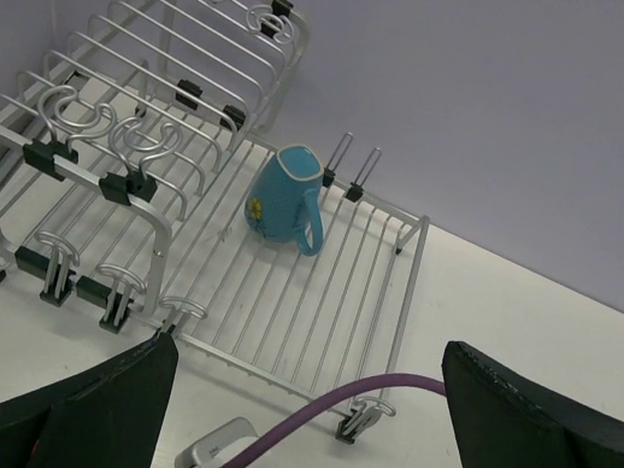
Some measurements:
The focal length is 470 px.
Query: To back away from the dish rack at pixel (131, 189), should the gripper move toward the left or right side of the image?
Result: Right.
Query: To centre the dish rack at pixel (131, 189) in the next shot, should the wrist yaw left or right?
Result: Left.
